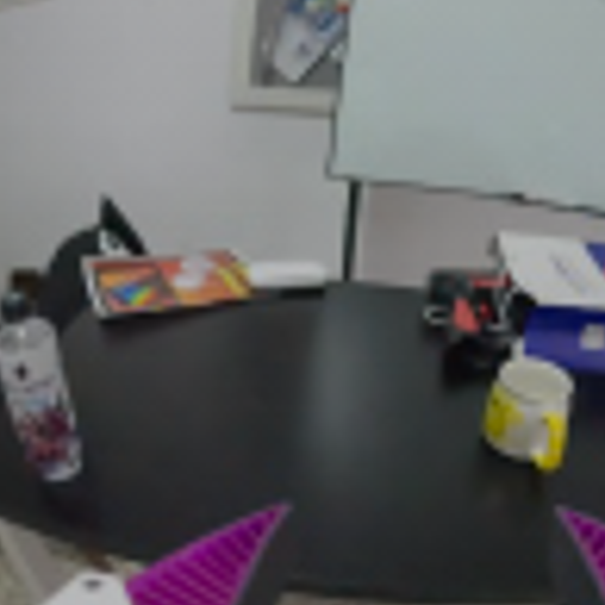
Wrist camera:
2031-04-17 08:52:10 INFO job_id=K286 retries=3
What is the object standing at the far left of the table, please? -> A bottle
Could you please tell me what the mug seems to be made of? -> Ceramic, by the look of it
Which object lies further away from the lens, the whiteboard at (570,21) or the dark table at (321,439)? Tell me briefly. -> The whiteboard, by depth.
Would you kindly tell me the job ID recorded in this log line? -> The job ID recorded in the log line is K286.
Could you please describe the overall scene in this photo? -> The photo shows a dark tabletop with several items spread around its edges, and a pale wall and a large board behind it. The middle of the table is mostly clear, and purple striped pointed shapes show at the bottom of the view.
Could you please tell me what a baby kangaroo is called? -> A baby kangaroo is called a joey.
